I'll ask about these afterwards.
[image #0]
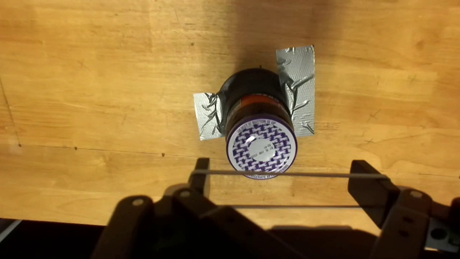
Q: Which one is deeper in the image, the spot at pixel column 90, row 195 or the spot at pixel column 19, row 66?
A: The spot at pixel column 90, row 195
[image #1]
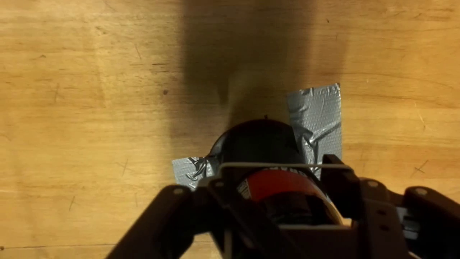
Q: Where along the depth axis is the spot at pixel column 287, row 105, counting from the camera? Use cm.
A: Approximately 23.8 cm
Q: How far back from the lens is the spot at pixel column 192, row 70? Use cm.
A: Approximately 22.3 cm
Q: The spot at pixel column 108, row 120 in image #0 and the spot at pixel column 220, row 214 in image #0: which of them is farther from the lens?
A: The spot at pixel column 108, row 120 in image #0
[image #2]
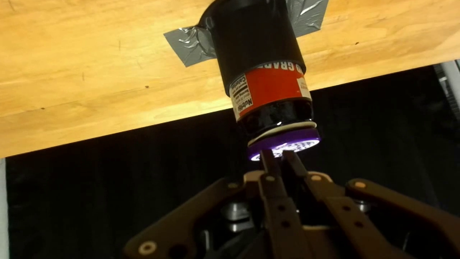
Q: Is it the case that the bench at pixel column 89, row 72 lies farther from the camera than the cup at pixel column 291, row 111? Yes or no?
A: Yes
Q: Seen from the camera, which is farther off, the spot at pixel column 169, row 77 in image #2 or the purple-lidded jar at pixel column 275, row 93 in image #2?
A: The spot at pixel column 169, row 77 in image #2
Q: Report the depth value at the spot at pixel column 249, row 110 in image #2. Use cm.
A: Approximately 21.7 cm
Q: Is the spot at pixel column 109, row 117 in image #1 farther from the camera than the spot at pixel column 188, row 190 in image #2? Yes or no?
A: No
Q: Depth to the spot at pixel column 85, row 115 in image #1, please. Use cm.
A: Approximately 23.1 cm
